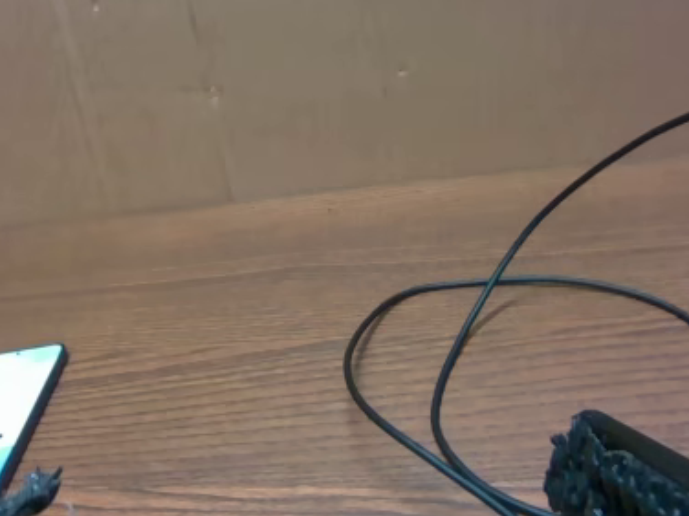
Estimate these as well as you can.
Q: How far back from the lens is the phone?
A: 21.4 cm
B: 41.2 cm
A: B
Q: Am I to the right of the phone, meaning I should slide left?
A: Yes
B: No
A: A
